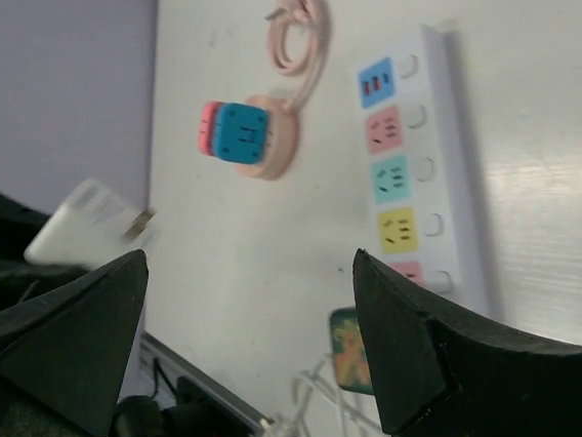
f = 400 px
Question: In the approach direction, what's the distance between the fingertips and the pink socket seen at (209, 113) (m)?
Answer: About 0.302 m, forward only.

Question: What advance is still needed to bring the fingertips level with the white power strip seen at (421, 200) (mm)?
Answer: That'd be 119 mm.

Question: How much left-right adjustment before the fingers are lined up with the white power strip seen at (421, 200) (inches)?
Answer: 4.9 in right, more or less.

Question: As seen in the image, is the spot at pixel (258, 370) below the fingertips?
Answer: Yes.

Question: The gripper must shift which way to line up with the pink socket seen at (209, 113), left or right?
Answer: It's left for the pink socket seen at (209, 113).

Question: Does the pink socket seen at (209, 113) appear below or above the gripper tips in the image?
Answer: The pink socket seen at (209, 113) appears above the gripper tips in the image.

